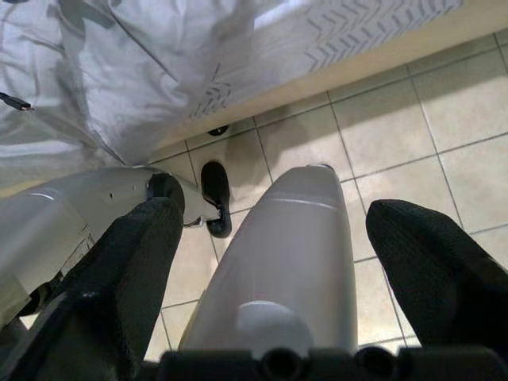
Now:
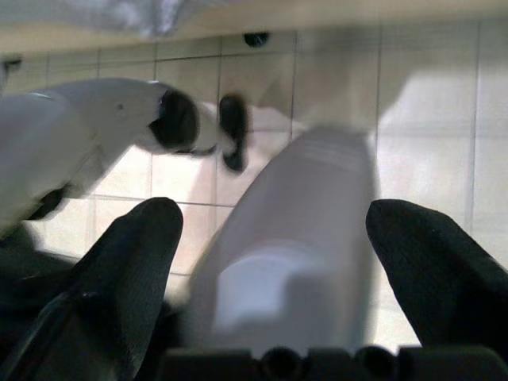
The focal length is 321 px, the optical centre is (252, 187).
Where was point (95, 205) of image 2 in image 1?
hidden
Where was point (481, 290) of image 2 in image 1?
on the gripper
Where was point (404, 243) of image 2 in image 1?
on the gripper
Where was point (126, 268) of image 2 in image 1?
on the gripper
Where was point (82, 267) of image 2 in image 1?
on the gripper
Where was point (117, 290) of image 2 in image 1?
on the gripper
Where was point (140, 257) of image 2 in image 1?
on the gripper
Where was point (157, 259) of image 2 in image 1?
on the gripper
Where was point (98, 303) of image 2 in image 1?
on the gripper
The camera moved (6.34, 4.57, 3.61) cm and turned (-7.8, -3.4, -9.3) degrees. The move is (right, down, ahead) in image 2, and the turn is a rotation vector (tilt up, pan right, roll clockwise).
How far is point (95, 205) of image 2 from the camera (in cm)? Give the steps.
Same point in image 1: hidden, so can't triangulate
Depth ≈ 86.6 cm
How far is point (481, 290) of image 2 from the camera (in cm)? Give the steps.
Same point in image 1: it moves with the camera, so can't triangulate
Depth ≈ 6.1 cm
